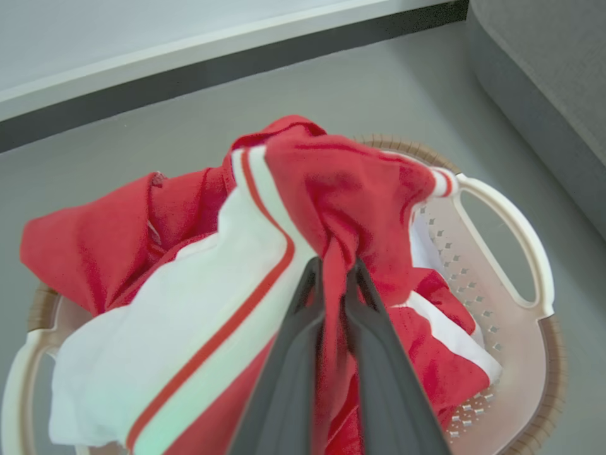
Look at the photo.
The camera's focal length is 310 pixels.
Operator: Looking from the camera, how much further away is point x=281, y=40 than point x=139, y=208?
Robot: Approximately 22.5 cm.
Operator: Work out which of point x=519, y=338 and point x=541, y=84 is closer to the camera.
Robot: Going with point x=519, y=338.
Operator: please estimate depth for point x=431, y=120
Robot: Maybe 46.4 cm.
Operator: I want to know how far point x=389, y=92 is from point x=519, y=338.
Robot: ~40.3 cm
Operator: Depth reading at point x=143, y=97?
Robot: That's 41.9 cm.
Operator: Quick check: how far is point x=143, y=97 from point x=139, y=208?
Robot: It's about 28.3 cm.
